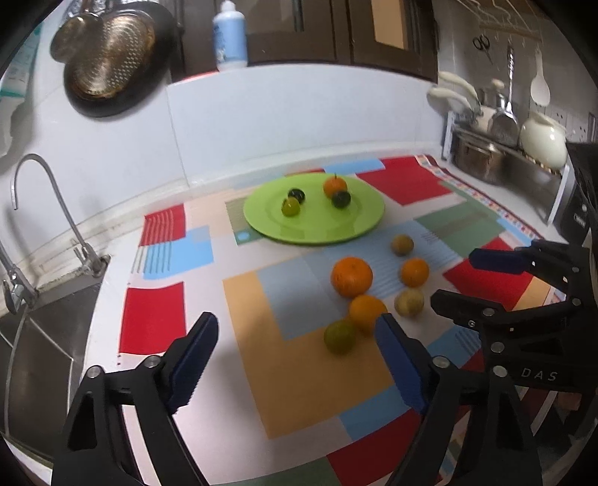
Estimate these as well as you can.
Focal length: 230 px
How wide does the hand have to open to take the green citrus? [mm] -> 29
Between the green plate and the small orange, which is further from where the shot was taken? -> green plate
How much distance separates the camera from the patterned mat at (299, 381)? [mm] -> 166
